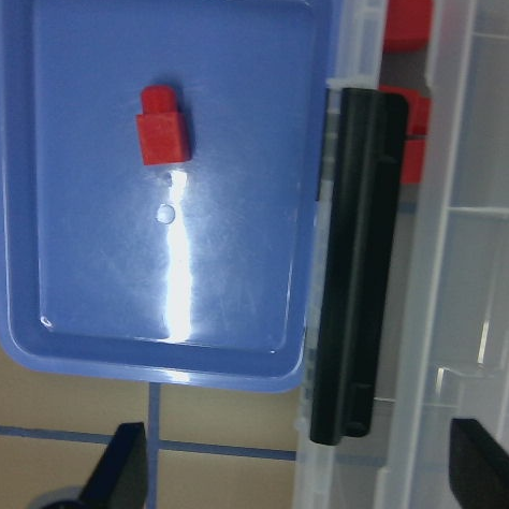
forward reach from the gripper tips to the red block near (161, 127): 0.22m
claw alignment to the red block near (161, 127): Left: 0.08m, up: 0.13m
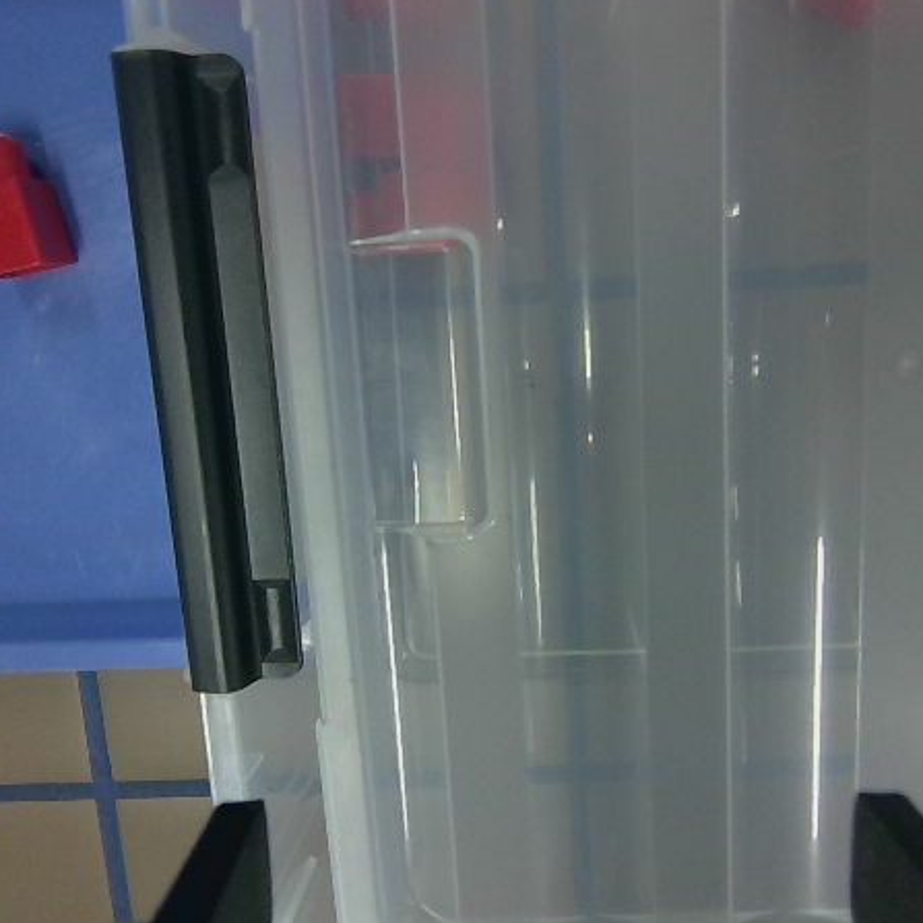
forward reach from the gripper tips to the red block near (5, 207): 0.26m
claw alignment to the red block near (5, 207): Left: 0.21m, up: 0.14m
